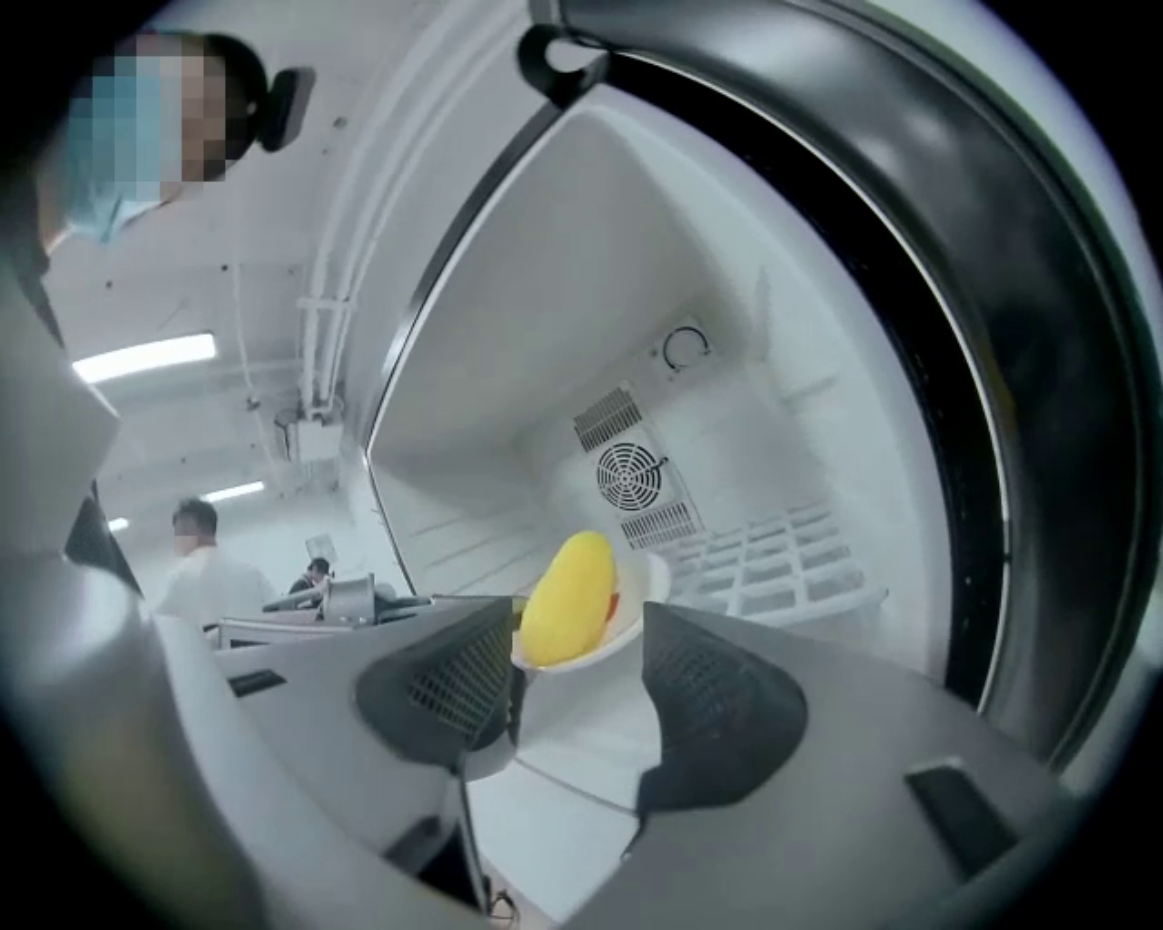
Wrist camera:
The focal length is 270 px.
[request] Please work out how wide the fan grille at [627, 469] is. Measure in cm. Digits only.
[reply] 7.3
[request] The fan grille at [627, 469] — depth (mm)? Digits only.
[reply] 305
